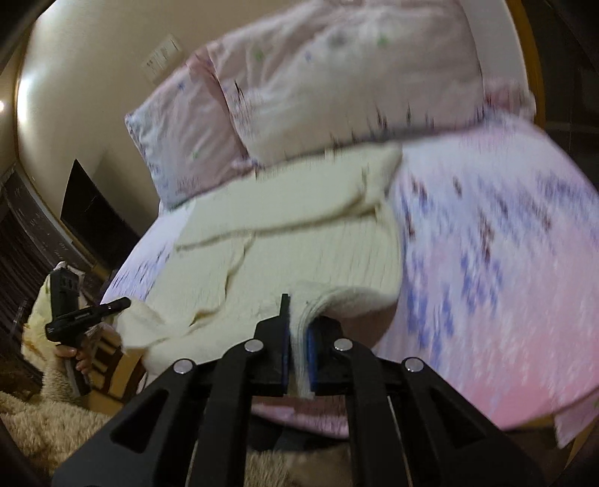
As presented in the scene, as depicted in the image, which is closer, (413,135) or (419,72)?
(419,72)

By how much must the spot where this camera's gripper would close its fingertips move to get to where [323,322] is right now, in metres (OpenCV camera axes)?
(0.010, -0.003, -0.034)

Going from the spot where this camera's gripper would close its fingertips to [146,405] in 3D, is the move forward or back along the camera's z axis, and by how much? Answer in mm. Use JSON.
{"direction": "back", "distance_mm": 84}

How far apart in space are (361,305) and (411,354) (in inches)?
3.20

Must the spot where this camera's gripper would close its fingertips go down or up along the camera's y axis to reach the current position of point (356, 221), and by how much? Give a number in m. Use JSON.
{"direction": "up", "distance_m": 0.067}

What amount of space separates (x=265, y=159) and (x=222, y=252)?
0.252m

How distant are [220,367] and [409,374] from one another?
62 mm

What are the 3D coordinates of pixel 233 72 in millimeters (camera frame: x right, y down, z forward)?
(-138, -376, 376)

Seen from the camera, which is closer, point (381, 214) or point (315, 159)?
point (381, 214)

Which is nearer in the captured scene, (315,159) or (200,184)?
(315,159)

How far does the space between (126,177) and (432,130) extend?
1.235 metres

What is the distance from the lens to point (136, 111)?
1.804 ft

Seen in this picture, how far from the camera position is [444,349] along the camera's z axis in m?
0.141

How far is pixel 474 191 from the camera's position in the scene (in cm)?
22.3

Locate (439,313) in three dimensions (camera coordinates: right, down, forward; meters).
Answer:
(0.123, 0.058, 0.164)

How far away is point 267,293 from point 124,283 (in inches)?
23.22

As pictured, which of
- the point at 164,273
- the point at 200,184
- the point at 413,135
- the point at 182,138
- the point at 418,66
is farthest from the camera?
the point at 200,184

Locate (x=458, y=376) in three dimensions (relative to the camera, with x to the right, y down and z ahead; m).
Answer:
(0.122, 0.099, 0.120)

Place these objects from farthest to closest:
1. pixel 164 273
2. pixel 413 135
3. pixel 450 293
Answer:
1. pixel 164 273
2. pixel 413 135
3. pixel 450 293

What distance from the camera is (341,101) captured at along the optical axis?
336 mm

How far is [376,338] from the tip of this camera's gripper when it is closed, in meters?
0.094

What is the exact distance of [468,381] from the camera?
0.373 ft

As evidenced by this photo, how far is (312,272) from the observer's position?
0.263 metres

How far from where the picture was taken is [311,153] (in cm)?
45.7

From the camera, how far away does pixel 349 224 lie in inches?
11.27

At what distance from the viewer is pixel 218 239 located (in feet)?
1.379

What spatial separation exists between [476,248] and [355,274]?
0.134 m
